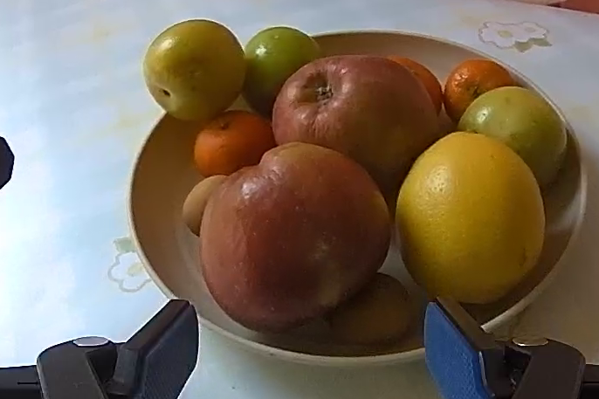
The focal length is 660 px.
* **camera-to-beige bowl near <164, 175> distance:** 29.3 cm
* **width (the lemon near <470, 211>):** 5.6 cm
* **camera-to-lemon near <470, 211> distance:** 21.5 cm
